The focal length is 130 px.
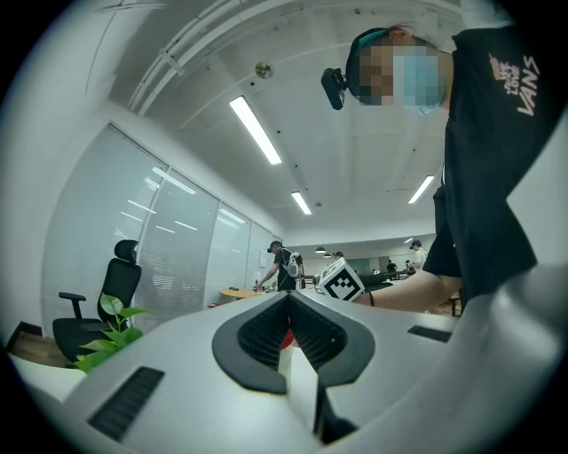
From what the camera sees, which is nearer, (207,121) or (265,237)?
(207,121)

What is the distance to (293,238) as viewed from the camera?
5223 mm

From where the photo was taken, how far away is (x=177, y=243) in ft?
5.327

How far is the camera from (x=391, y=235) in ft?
14.251

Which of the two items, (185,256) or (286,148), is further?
(286,148)

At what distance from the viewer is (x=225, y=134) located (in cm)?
232.3

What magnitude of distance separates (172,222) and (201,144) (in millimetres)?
1567

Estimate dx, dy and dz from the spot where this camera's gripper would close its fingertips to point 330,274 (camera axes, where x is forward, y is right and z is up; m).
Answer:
(0.126, 0.077, -0.039)

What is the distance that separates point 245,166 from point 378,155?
339.1 centimetres

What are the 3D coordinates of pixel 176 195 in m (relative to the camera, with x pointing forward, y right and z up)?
(1.655, -1.624, 0.446)

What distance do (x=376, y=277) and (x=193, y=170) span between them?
10.287 ft

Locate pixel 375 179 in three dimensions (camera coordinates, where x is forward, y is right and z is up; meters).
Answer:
(3.498, 2.741, 1.390)

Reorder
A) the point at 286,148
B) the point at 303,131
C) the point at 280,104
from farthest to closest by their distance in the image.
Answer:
the point at 286,148 > the point at 303,131 > the point at 280,104

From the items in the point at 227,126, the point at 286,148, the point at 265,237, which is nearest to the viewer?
the point at 227,126

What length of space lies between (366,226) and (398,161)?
8.593ft

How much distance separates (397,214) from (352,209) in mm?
1920

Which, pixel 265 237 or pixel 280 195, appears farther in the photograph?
pixel 280 195

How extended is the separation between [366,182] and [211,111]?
14.269 ft

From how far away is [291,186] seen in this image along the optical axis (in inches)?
156.40

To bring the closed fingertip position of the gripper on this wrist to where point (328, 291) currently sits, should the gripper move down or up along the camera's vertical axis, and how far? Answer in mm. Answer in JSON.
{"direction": "down", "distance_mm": 65}

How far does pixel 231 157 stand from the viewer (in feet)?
9.215

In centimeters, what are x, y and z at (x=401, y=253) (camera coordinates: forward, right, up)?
(517.5, 556.7, -133.6)

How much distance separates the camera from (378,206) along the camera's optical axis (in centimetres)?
467.5

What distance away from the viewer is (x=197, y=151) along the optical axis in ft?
6.583

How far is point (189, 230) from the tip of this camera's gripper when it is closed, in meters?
2.281

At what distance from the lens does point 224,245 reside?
2.460 meters

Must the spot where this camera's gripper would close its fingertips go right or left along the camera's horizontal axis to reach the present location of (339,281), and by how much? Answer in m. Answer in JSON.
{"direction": "right", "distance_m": 0.089}
